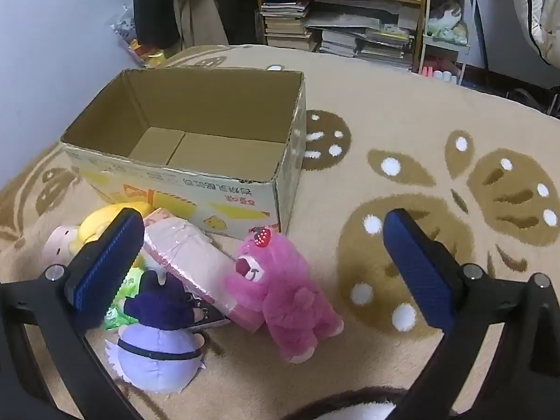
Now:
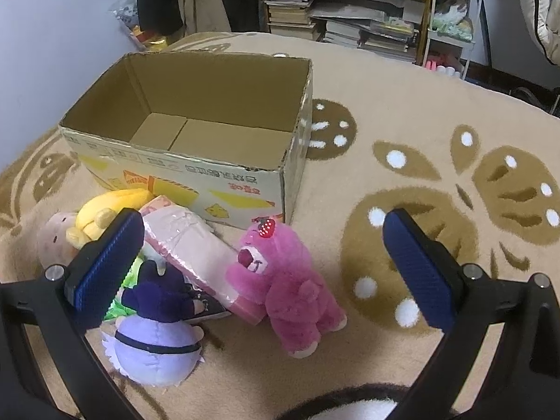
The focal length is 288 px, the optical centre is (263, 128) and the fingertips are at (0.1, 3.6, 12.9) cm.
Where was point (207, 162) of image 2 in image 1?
[204, 175]
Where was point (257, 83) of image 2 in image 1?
[251, 97]
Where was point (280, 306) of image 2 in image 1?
[276, 313]
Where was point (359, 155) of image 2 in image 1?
[354, 164]
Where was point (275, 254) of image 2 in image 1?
[271, 263]
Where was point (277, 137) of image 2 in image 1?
[271, 149]
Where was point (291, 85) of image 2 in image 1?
[284, 98]
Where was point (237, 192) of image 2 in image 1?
[233, 204]
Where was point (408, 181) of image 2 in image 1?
[403, 188]
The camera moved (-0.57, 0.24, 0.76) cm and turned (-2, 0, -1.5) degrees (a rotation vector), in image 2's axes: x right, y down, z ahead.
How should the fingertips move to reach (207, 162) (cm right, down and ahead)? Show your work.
Same point in image 1: (204, 175)
Lens distortion: small
Corrected for the turn = (204, 175) rotated by (2, 0, 1.5) degrees = (203, 163)
Shift in x = 203 − 207 = -4 px, too small to triangulate
Estimated depth ≈ 20.5 cm
Right of the camera = (x − centre x) × depth ÷ focal length = (207 − 263) × 20.5 ÷ 288 = -4.0 cm
Down from the camera = (y − centre y) × depth ÷ focal length = (162 − 128) × 20.5 ÷ 288 = 2.4 cm
Offset = (right, down, depth) − fingertips = (-4.0, 2.4, 20.5) − (0.1, 3.6, 12.9) = (-4.1, -1.2, 7.6) cm
Between the fingers? no
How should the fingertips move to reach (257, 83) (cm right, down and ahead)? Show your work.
Same point in image 1: (251, 97)
Lens distortion: small
Corrected for the turn = (251, 97) rotated by (2, 0, 1.5) degrees = (252, 86)
Shift in x = 252 − 257 = -5 px, too small to triangulate
Estimated depth ≈ 32.4 cm
Right of the camera = (x − centre x) × depth ÷ focal length = (257 − 263) × 32.4 ÷ 288 = -0.7 cm
Down from the camera = (y − centre y) × depth ÷ focal length = (83 − 128) × 32.4 ÷ 288 = -5.1 cm
Offset = (right, down, depth) − fingertips = (-0.7, -5.1, 32.4) − (0.1, 3.6, 12.9) = (-0.8, -8.7, 19.5) cm
Between the fingers? no
